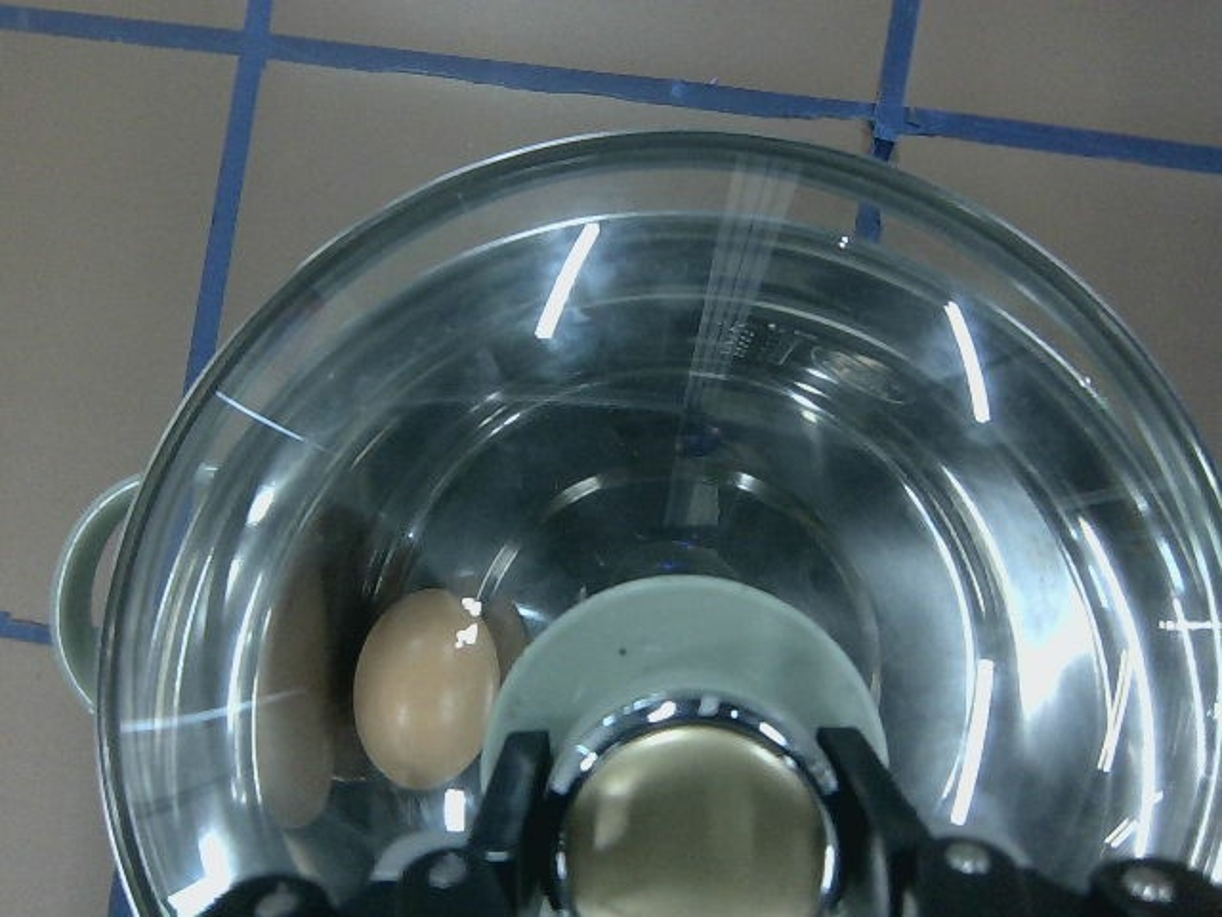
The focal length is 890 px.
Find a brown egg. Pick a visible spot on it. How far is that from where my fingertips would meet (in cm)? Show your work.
Where the fingertips would meet: at (680, 778), depth ≈ 16.0 cm
Brown egg: at (426, 686), depth ≈ 25.5 cm
Forward = object depth - fingertip depth = 25.5 - 16.0 = 9.5 cm
Right of the fingertips ≈ -6.6 cm
Down from the fingertips ≈ 0.8 cm
Total distance = √(forward² + right² + down²) = √(9.5² + (-6.6)² + 0.8²) = 11.6 cm
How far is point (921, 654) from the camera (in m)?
0.28
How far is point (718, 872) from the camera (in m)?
0.13
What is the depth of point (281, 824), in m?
0.22
